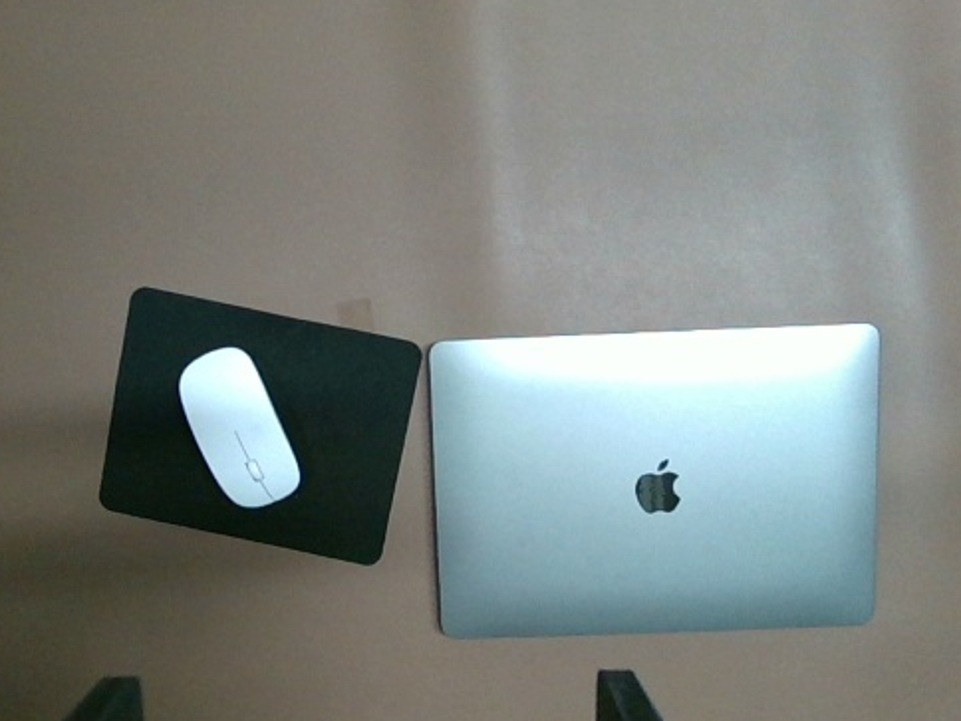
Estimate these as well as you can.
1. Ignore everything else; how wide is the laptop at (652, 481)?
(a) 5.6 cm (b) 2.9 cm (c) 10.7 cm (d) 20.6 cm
(d)
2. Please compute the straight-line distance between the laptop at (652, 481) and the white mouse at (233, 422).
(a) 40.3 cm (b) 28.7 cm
(b)
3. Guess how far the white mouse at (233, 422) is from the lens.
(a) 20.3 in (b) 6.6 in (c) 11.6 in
(a)
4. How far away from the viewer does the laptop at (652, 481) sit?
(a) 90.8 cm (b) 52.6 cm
(b)
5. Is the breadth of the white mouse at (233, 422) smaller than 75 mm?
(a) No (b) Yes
(b)
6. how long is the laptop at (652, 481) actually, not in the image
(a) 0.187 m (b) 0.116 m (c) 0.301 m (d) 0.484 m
(c)
